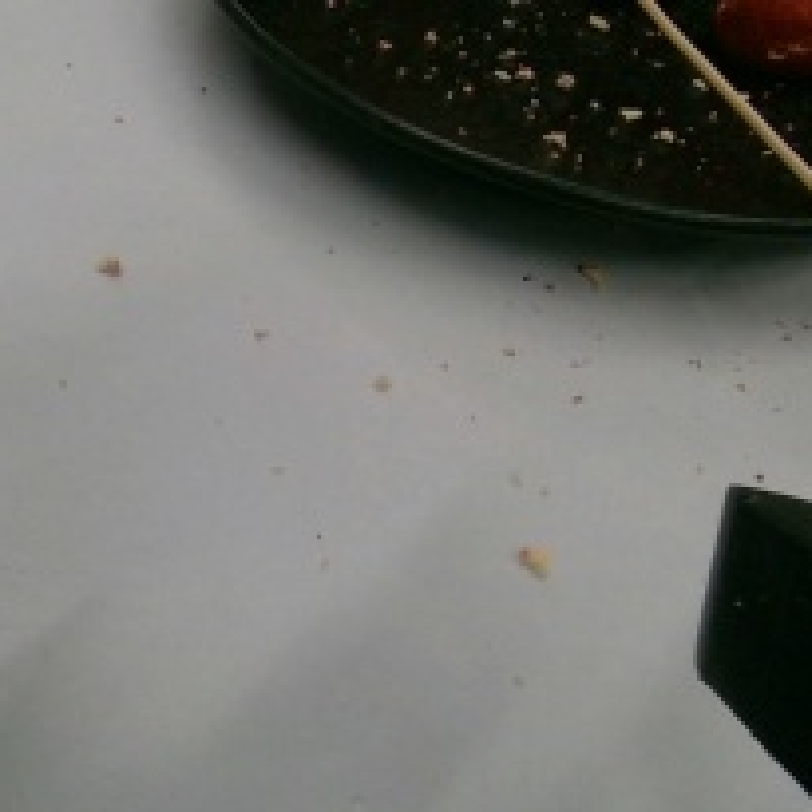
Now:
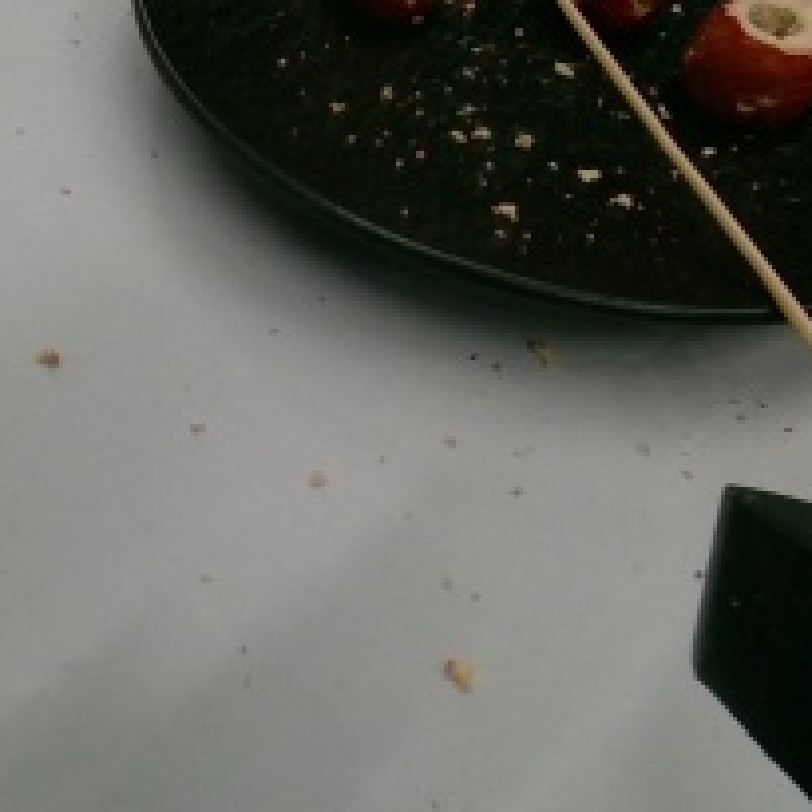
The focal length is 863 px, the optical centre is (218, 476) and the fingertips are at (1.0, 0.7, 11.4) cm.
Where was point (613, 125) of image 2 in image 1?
[649, 72]
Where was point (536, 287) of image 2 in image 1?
[595, 196]
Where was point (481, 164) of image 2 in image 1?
[526, 101]
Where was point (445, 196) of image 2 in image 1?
[496, 123]
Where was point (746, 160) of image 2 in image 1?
[779, 106]
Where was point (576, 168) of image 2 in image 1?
[618, 106]
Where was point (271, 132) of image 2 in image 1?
[326, 59]
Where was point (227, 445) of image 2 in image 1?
[291, 350]
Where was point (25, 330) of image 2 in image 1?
[83, 244]
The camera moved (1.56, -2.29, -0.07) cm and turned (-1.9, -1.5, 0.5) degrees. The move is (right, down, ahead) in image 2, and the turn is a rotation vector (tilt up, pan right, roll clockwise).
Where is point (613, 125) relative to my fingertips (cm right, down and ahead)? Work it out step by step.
Match in image 1: (649, 72)
Lens distortion: small
Without the rotation = (649, 72) rotated by (1.9, 1.5, -0.5) degrees = (681, 27)
Parallax in y = 27 − 125 = -98 px
Pixels from centre = 27 − 476 = -449 px
Depth = (focal length × move down − pixels from centre × move ahead) ÷ parallax = (863 × (-2.29) − (-449) × (-0.07)) ÷ (-98) = (-1976.27 − 31.43) ÷ (-98) = -2007.7 ÷ (-98) = 20.5 cm
Right of the camera = (x − centre x) × depth ÷ focal length = (613 − 218) × 20.5 ÷ 863 = 9.4 cm
Down from the camera = (y − centre y) × depth ÷ focal length = (125 − 476) × 20.5 ÷ 863 = -8.3 cm
From the fingertips = (right, down, depth) − fingertips = (9.4, -8.3, 20.5) − (1.0, 0.7, 11.4) = (8.4, -9.0, 9.1) cm
Between the fingers? no
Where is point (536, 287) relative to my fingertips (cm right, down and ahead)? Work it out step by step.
Match in image 1: (595, 196)
Lens distortion: small
Without the rotation = (595, 196) rotated by (1.9, 1.5, -0.5) degrees = (624, 157)
Parallax in y = 157 − 287 = -130 px
Pixels from centre = 157 − 476 = -319 px
Depth = (focal length × move down − pixels from centre × move ahead) ÷ parallax = (863 × (-2.29) − (-319) × (-0.07)) ÷ (-130) = (-1976.27 − 22.33) ÷ (-130) = -1998.6 ÷ (-130) = 15.4 cm
Right of the camera = (x − centre x) × depth ÷ focal length = (536 − 218) × 15.4 ÷ 863 = 5.7 cm
Down from the camera = (y − centre y) × depth ÷ focal length = (287 − 476) × 15.4 ÷ 863 = -3.4 cm
From the fingertips = (right, down, depth) − fingertips = (5.7, -3.4, 15.4) − (1.0, 0.7, 11.4) = (4.7, -4.1, 4.0) cm
Between the fingers? no
